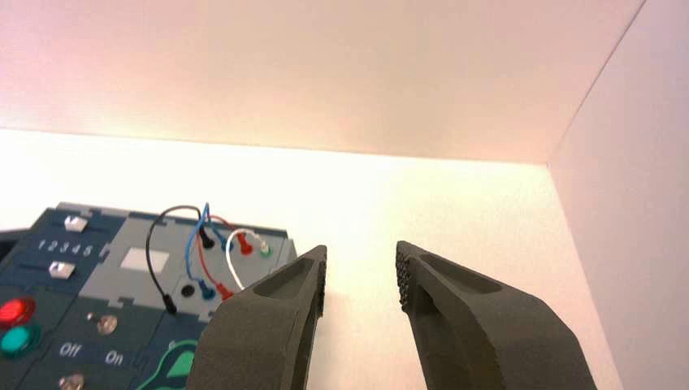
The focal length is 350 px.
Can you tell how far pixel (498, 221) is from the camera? Looks like 0.496 meters.
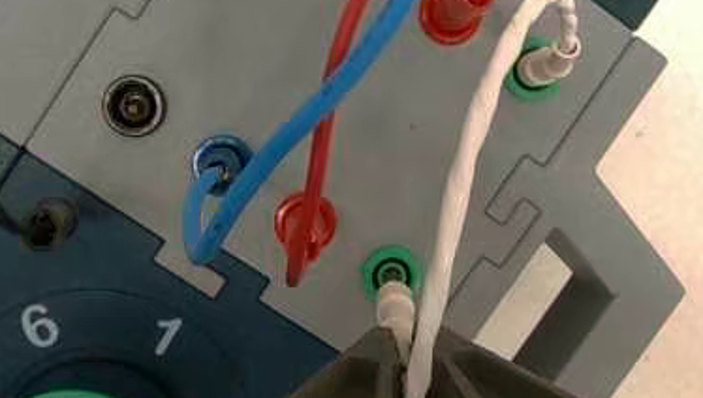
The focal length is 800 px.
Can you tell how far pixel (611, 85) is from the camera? Looks like 0.183 meters.
